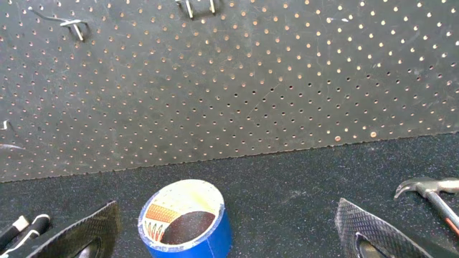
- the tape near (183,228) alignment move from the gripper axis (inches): left by 2.1, then down by 6.1
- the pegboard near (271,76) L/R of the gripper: right
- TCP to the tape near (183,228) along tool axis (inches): 4.5
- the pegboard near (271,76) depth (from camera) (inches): 12.4
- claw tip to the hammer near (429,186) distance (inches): 10.7
